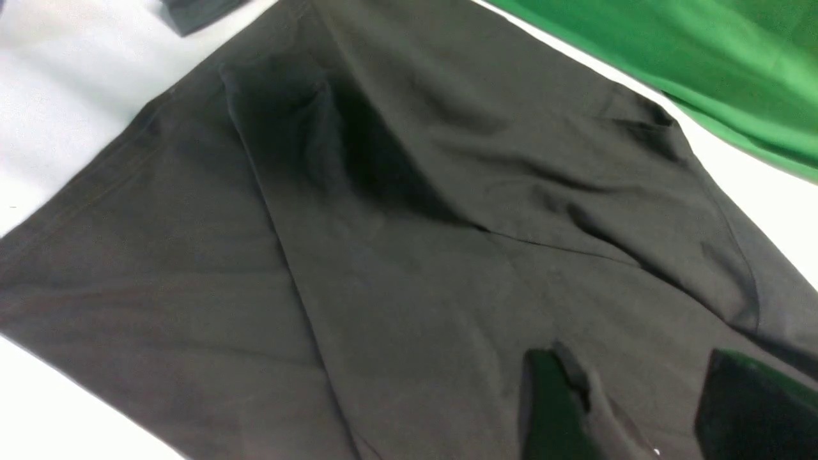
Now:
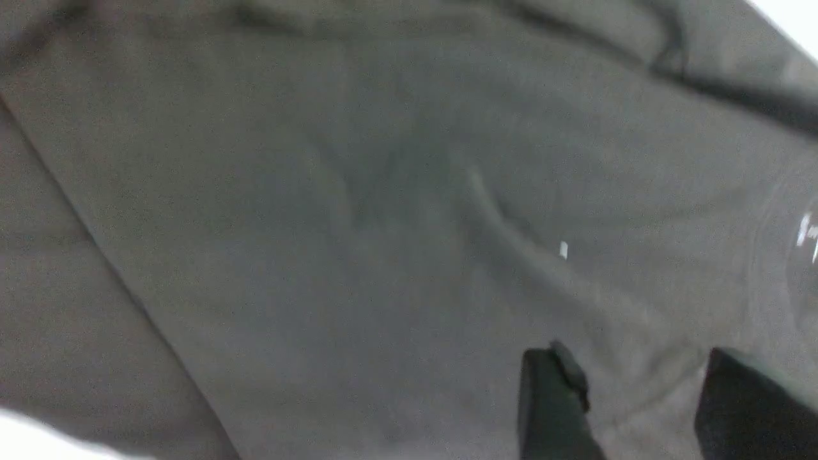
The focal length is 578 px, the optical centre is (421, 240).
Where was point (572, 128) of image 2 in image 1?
[671, 354]
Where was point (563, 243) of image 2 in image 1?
[659, 441]
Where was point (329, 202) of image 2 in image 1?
[488, 370]
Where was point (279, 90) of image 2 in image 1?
[463, 282]
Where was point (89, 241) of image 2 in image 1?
[319, 361]
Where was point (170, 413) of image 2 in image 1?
out of view
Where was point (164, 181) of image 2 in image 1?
[377, 329]
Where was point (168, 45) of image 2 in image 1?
[394, 237]
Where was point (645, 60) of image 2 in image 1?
[726, 317]
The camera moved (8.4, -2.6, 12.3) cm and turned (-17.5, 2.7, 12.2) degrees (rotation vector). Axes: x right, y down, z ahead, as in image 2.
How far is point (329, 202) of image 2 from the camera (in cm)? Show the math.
Same point in image 1: (488, 370)
Lens distortion: small
With the camera's turn undone = (488, 370) rotated by (17.5, -2.7, -12.2) degrees = (466, 179)
Parallax in x = 466 − 329 = 137 px
Pixels from centre = 466 − 421 = 45 px
Depth = (focal length × move right − pixels from centre × move ahead) ÷ parallax = (578 × 8.4 − 45 × 12.3) ÷ 137 = (4855.2 − 553.5) ÷ 137 = 4301.7 ÷ 137 = 31.4 cm
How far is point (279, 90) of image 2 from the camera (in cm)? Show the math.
Same point in image 1: (463, 282)
Lens distortion: small
With the camera's turn undone = (463, 282) rotated by (17.5, -2.7, -12.2) degrees = (425, 97)
Parallax in x = 425 − 279 = 146 px
Pixels from centre = 425 − 421 = 4 px
Depth = (focal length × move right − pixels from centre × move ahead) ÷ parallax = (578 × 8.4 − 4 × 12.3) ÷ 146 = (4855.2 − 49.2) ÷ 146 = 4806 ÷ 146 = 32.9 cm
